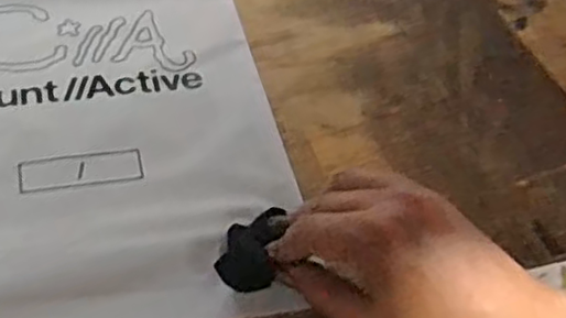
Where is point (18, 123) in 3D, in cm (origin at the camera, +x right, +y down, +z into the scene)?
(-17.3, -2.3, 44.9)

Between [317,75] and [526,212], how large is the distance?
0.541ft

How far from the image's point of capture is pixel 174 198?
1.431ft

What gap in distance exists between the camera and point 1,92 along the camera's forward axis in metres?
0.462

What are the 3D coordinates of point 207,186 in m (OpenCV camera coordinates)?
(-0.048, 0.017, 0.446)

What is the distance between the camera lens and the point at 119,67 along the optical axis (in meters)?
0.495

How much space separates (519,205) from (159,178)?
231mm

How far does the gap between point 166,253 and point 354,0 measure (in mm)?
272

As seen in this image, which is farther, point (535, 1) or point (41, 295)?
point (535, 1)

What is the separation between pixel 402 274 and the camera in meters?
0.340

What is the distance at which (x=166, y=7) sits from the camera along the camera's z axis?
541mm

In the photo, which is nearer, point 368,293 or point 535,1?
point 368,293

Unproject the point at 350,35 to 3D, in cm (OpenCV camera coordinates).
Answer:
(5.0, -9.4, 54.2)

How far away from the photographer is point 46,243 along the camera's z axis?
1.312 feet

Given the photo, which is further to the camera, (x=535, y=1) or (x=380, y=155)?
(x=535, y=1)

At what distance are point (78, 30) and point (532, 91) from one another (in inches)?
13.27

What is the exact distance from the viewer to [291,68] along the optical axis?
0.513 meters

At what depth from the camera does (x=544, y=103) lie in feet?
1.768

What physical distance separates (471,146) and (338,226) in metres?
0.183

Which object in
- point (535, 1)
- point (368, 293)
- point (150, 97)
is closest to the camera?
point (368, 293)

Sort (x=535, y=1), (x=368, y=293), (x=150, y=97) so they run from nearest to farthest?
(x=368, y=293) → (x=150, y=97) → (x=535, y=1)

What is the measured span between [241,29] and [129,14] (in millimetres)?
86

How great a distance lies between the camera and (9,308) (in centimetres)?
37.2
